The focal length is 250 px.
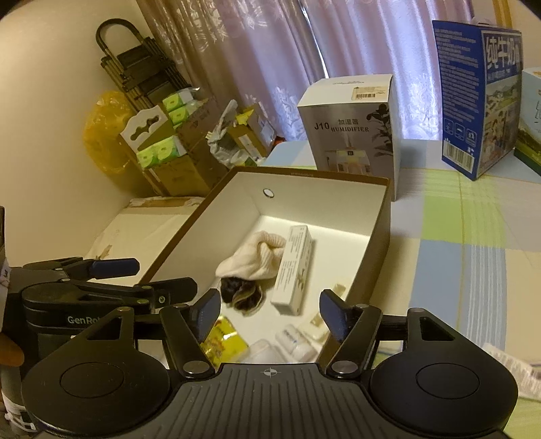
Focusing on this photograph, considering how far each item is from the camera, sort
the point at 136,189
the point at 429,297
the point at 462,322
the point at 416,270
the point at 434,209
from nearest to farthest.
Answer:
the point at 462,322
the point at 429,297
the point at 416,270
the point at 434,209
the point at 136,189

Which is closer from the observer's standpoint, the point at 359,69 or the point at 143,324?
the point at 143,324

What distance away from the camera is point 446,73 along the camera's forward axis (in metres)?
0.268

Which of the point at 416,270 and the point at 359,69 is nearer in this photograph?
the point at 416,270

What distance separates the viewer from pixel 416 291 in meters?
0.280

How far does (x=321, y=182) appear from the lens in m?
0.326

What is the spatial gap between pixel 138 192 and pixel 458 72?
5.439ft

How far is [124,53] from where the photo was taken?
1.143 meters

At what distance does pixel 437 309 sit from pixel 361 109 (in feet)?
0.895

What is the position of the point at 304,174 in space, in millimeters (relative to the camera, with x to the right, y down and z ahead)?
(46, -80, 333)

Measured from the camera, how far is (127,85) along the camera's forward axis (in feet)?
3.939

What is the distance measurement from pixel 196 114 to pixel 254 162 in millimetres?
369

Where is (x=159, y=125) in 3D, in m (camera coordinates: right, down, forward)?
(-0.629, -0.614, 1.248)

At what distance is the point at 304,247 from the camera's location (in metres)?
0.352

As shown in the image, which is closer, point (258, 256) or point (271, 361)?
point (271, 361)

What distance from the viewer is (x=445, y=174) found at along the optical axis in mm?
379

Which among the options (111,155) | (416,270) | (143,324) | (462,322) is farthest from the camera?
(111,155)

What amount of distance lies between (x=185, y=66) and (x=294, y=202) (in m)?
1.659

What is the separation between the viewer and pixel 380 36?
86.7cm

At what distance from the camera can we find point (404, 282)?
0.969 ft

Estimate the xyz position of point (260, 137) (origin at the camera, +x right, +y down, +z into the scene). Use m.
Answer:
(-0.038, -0.405, 1.012)

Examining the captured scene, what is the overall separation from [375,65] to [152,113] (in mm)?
1243

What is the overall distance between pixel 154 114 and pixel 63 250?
3.188ft
